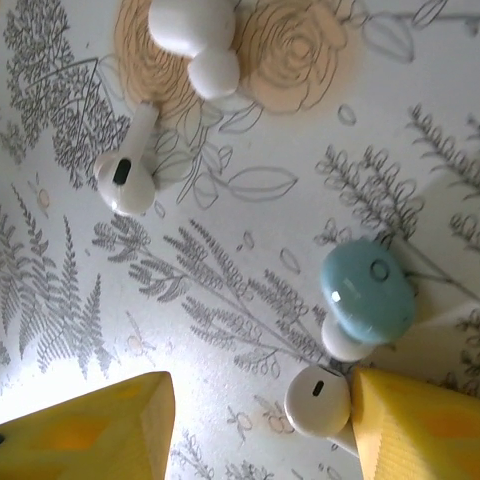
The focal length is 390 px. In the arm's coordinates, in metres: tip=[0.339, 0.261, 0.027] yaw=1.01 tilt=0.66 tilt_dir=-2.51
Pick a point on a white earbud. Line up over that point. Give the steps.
White earbud: pixel (318, 400)
Going straight down, the gripper lands at: (293, 362)
Offset right in the image ≈ 0.010 m
Offset up in the image ≈ -0.003 m
Image right, in the arm's axes = (cos(yaw), sin(yaw)) = (cos(1.01), sin(1.01)) = (0.532, 0.847)
Image up, in the arm's axes = (-sin(yaw), cos(yaw)) = (-0.847, 0.532)
Move = offset right × image right + offset up × image up = 0.010 × (0.532, 0.847) + (-0.003) × (-0.847, 0.532) = (0.008, 0.007) m
Target = tip + move = (0.339, 0.261) + (0.008, 0.007) = (0.347, 0.268) m
Length of the move = √(0.008² + 0.007²) = 0.011 m
Already lined up (within 0.02 m)? 0.011 < 0.02, so yes
